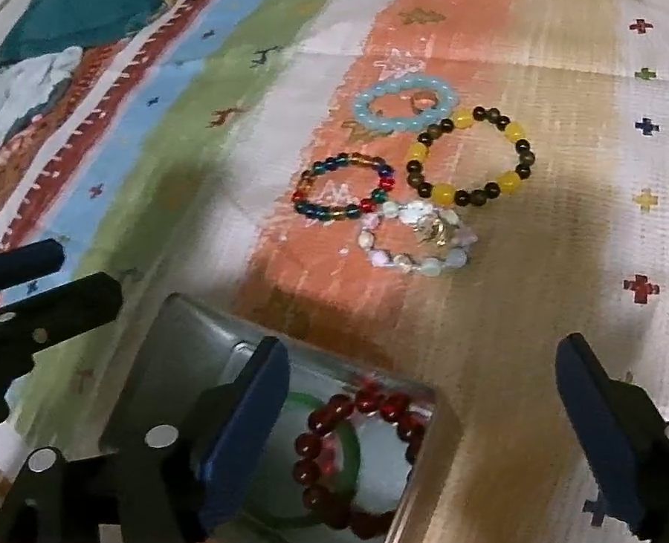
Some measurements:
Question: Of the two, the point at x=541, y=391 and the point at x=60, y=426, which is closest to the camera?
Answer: The point at x=541, y=391

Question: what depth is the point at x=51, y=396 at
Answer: 30.5 cm

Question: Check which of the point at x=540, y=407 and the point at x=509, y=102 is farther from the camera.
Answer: The point at x=509, y=102

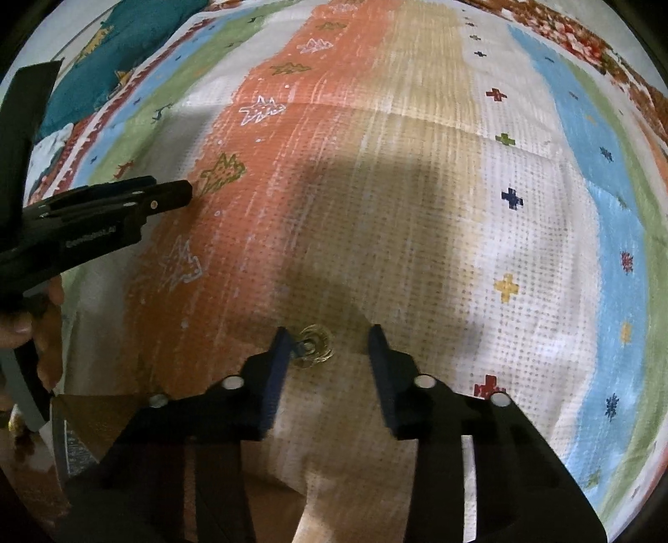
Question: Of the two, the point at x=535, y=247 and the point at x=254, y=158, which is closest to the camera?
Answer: The point at x=535, y=247

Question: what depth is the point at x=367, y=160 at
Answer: 14.7 cm

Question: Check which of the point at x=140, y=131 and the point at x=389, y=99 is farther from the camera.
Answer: The point at x=140, y=131

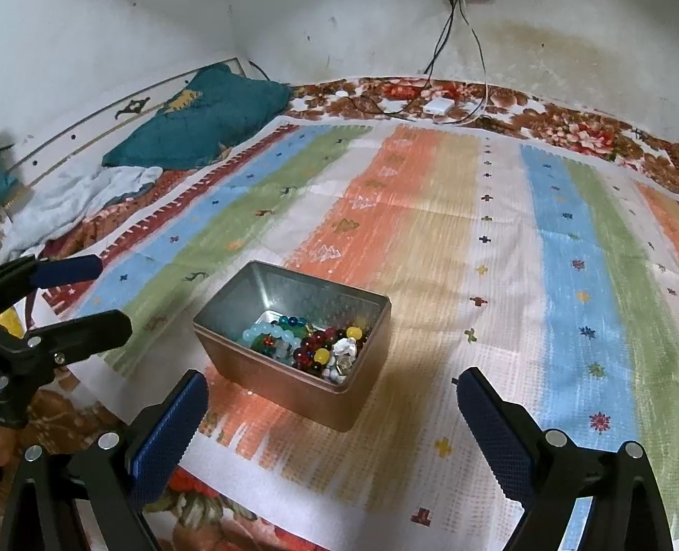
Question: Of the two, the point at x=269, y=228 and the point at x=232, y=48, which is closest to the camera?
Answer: The point at x=269, y=228

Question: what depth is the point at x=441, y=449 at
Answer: 19.8 cm

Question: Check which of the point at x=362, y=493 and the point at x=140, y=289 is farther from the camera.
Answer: The point at x=140, y=289

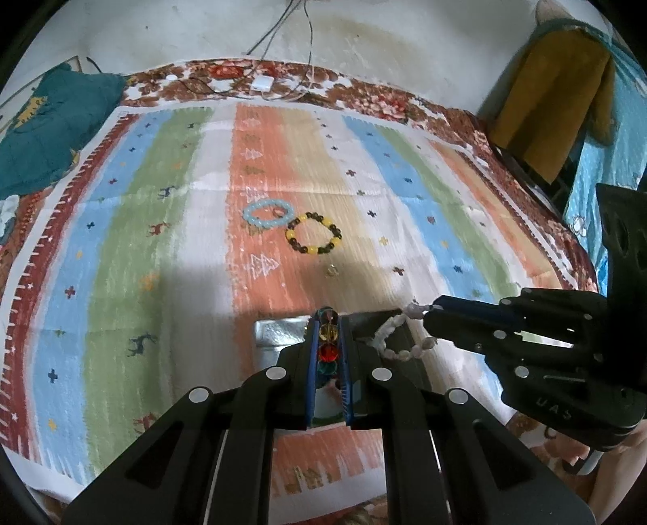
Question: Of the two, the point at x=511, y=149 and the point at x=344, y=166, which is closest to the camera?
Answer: The point at x=344, y=166

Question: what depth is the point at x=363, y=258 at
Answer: 35.1 cm

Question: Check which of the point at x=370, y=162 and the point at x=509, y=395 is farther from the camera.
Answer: The point at x=370, y=162

